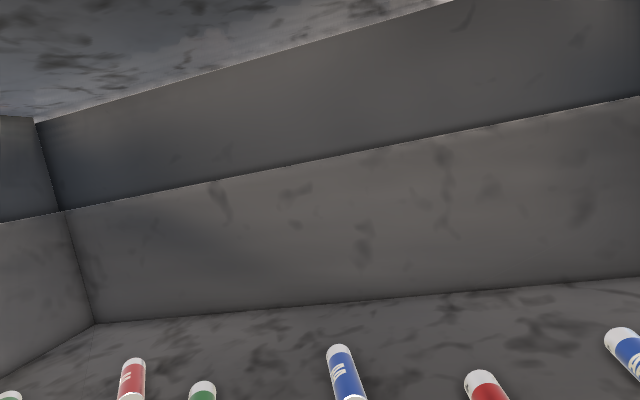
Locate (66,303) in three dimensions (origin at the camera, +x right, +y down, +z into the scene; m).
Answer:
(-0.251, 0.103, 0.350)

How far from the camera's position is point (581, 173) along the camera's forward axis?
248 millimetres

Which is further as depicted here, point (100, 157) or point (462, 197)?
point (100, 157)

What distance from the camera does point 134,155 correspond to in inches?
13.41

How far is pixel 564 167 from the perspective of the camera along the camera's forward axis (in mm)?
250

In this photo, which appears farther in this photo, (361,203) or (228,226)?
(228,226)

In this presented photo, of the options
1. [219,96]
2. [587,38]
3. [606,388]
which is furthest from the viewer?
[219,96]

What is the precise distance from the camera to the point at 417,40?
0.873ft

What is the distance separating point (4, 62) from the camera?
0.23 m

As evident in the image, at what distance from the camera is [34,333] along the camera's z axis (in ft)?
1.04

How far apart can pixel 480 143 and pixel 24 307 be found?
0.41 metres

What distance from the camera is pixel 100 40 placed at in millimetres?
222

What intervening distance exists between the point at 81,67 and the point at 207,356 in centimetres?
23.0

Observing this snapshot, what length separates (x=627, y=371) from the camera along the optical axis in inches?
6.45

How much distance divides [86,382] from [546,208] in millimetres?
356

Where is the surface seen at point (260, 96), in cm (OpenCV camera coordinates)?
(-5.1, -8.8, 30.2)

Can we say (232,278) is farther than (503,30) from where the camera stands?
Yes

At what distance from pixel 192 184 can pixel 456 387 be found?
26.6 cm

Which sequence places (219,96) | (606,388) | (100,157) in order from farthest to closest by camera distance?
(100,157)
(219,96)
(606,388)

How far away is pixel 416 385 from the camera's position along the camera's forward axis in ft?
0.60

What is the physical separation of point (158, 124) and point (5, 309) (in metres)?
0.20

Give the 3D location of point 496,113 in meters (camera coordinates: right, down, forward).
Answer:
(0.130, -0.064, 0.261)

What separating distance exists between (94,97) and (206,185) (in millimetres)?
141
